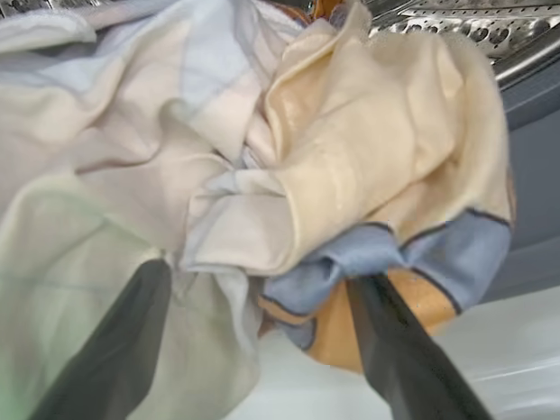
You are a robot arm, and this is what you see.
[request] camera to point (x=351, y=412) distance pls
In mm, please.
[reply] 204 mm
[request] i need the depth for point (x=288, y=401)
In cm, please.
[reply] 20.5 cm
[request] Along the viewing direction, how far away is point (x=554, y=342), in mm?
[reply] 175 mm
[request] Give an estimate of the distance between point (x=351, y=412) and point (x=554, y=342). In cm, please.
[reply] 8.9 cm
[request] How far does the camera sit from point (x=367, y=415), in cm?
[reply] 20.3 cm
